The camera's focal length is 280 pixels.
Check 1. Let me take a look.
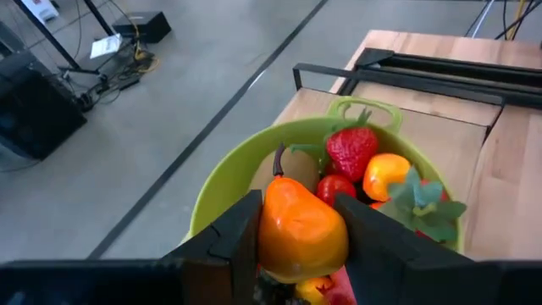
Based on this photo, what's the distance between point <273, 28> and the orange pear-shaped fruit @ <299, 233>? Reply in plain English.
It's about 278 cm.
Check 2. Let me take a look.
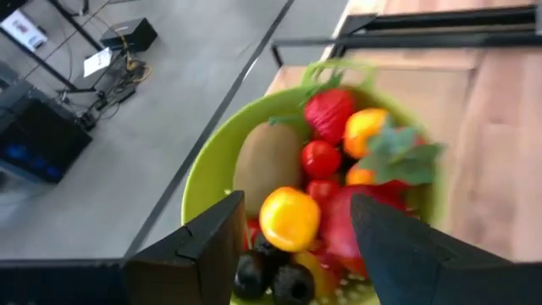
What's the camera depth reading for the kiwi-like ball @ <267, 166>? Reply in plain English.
That's 17 cm.
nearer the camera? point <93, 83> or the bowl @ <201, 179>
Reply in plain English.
The bowl @ <201, 179>, it seems.
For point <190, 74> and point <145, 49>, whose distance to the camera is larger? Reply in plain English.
Point <145, 49> is the farther one.
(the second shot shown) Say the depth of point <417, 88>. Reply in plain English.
I'd estimate 25 cm.
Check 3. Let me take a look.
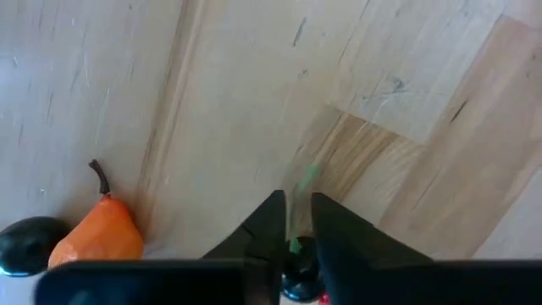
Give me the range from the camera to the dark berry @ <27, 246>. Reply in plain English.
Approximately 11 cm.
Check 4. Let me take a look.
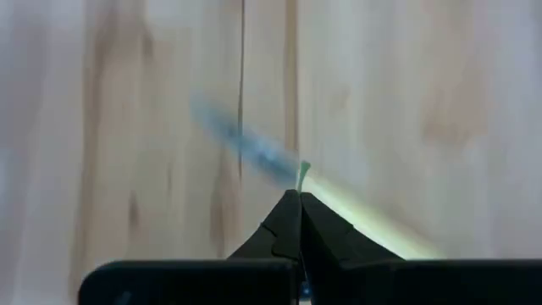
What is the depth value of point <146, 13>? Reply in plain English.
Roughly 23 cm.
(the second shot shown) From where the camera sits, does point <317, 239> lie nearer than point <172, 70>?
yes
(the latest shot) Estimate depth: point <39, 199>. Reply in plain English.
Roughly 22 cm from the viewpoint.
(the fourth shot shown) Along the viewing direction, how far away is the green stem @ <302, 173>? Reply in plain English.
Estimated at 20 cm.
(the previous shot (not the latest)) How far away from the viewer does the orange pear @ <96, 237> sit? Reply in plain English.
10 cm or so.
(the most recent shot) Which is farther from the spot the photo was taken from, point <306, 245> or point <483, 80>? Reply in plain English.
The more distant is point <483, 80>.
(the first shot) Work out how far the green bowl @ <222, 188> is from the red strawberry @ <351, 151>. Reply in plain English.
About 9 cm apart.
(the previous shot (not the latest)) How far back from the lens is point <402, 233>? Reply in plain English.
Around 11 cm.
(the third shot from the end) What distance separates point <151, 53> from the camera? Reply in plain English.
Maybe 283 cm.
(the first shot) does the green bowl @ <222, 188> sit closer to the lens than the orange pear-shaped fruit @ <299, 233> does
no
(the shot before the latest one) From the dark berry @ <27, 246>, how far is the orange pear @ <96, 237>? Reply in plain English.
The distance is about 3 cm.
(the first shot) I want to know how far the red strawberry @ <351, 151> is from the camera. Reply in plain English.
Looks like 18 cm.
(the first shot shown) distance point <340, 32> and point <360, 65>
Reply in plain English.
~197 cm
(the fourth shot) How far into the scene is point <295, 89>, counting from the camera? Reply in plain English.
Its depth is about 21 cm.
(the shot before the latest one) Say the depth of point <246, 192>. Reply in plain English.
11 cm or so.
